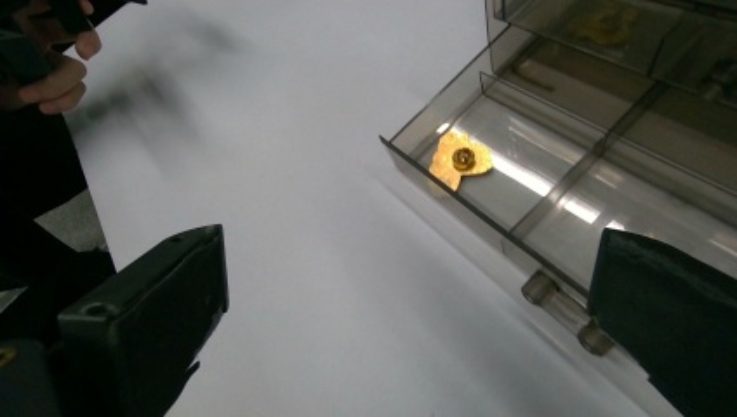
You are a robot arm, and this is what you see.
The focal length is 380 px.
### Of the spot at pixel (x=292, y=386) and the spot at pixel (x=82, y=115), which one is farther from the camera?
the spot at pixel (x=82, y=115)

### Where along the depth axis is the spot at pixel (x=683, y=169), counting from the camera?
0.163 m

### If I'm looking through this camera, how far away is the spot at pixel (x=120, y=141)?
0.334 m

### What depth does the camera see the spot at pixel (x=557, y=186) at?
0.177 m

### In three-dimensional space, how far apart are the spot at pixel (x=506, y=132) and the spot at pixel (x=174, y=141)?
0.254 m

